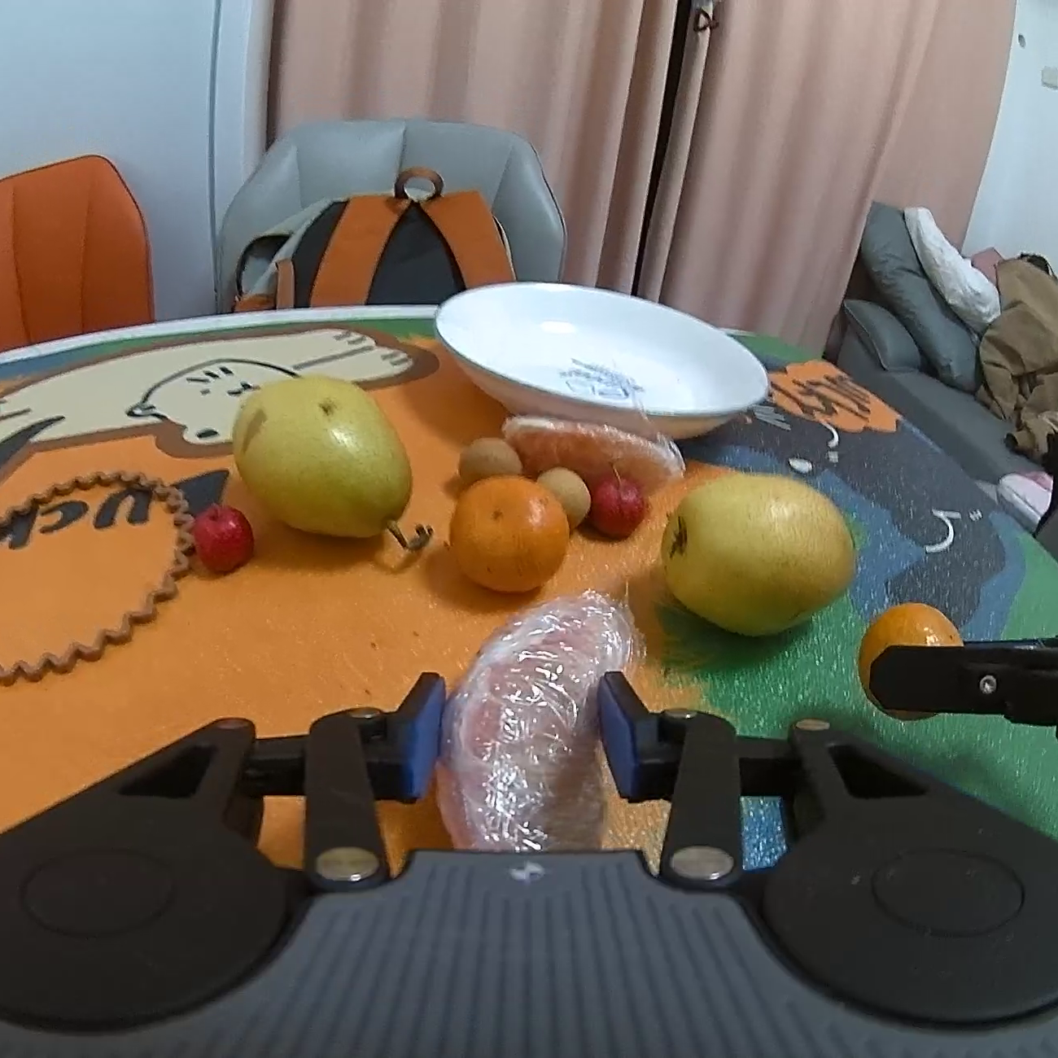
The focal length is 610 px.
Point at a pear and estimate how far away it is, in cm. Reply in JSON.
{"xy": [316, 449], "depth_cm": 20.2}
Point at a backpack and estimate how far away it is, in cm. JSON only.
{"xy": [406, 247], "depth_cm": 65.5}
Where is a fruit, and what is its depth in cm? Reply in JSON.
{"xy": [758, 553], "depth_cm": 18.9}
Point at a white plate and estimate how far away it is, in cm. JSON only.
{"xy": [560, 351], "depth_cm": 39.4}
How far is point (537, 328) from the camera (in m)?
0.399
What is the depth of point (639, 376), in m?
0.384
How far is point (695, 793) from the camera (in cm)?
7.4
